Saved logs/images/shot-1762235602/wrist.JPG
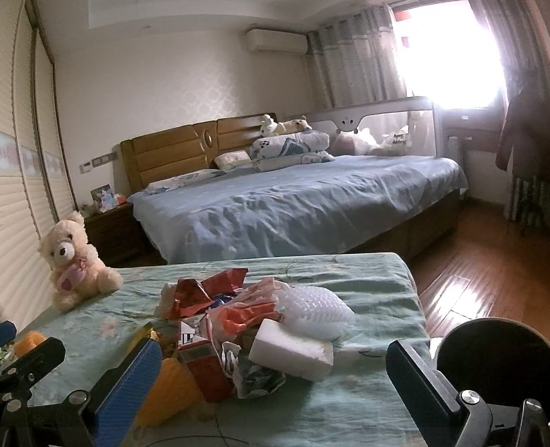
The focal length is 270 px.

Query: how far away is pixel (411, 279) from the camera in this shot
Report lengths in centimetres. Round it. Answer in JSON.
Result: {"value_cm": 39}
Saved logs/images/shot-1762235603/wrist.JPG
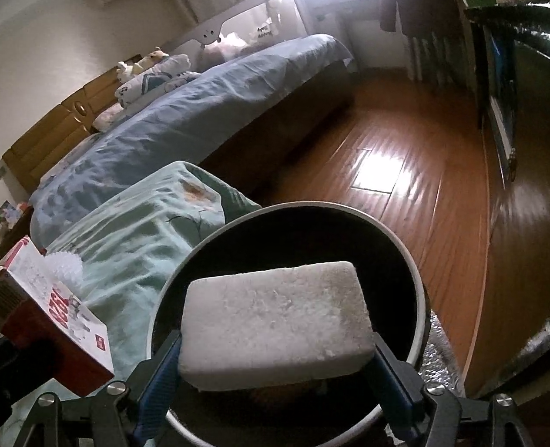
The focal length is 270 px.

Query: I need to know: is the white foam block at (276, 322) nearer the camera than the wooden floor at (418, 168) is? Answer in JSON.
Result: {"value": true}
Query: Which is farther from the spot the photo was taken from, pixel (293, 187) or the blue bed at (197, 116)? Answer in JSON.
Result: {"value": "pixel (293, 187)"}
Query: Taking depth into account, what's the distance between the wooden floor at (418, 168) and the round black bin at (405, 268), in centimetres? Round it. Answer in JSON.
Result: {"value_cm": 93}
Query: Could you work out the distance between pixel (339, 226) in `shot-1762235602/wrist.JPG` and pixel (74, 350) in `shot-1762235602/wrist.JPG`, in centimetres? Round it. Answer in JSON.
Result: {"value_cm": 75}
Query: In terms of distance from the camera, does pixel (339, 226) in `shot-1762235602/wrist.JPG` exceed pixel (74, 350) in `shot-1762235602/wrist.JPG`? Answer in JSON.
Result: {"value": true}
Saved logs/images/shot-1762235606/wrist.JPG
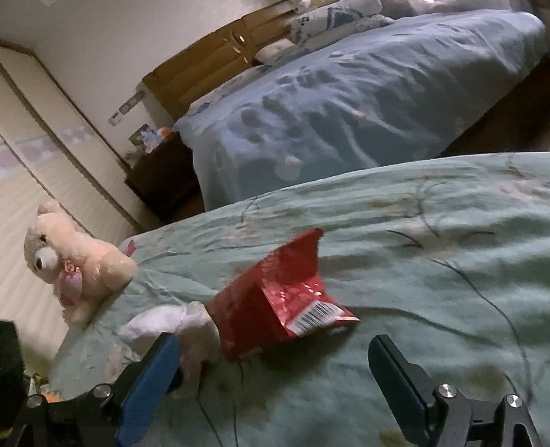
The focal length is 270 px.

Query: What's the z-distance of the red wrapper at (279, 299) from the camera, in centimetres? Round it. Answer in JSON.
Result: {"value_cm": 13}
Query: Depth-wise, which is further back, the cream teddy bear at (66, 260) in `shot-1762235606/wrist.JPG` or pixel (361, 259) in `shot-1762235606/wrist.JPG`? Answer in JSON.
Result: {"value": "cream teddy bear at (66, 260) in `shot-1762235606/wrist.JPG`"}
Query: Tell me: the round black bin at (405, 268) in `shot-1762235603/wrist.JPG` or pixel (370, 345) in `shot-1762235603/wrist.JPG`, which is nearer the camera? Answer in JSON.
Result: {"value": "pixel (370, 345) in `shot-1762235603/wrist.JPG`"}
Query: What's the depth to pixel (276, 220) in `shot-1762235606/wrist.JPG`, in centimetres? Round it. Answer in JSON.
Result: {"value_cm": 24}
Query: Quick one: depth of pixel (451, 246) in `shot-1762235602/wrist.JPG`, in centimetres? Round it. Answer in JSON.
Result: {"value_cm": 133}
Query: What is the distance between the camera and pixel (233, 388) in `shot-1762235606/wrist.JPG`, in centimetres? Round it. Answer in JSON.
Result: {"value_cm": 14}
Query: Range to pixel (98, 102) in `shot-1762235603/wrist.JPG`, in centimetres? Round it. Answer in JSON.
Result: {"value_cm": 193}
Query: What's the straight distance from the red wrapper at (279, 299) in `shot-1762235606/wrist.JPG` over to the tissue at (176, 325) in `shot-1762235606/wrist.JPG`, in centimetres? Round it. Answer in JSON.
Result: {"value_cm": 7}
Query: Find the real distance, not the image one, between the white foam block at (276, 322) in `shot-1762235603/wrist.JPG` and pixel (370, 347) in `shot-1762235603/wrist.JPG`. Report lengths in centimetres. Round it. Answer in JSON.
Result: {"value_cm": 4}
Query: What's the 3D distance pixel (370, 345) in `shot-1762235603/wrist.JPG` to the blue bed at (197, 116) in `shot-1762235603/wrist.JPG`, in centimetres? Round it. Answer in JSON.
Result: {"value_cm": 78}
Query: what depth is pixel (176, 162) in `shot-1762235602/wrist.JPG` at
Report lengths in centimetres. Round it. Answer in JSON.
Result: {"value_cm": 233}
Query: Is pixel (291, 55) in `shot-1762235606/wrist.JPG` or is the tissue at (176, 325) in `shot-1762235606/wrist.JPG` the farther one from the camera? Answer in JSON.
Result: {"value": "pixel (291, 55) in `shot-1762235606/wrist.JPG`"}
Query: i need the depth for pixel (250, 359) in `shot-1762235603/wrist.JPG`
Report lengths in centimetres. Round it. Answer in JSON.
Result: {"value_cm": 8}
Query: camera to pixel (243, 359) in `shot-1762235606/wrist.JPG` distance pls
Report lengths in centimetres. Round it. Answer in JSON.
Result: {"value_cm": 15}
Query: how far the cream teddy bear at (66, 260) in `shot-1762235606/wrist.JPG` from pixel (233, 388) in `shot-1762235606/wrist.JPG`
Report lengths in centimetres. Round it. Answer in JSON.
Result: {"value_cm": 33}
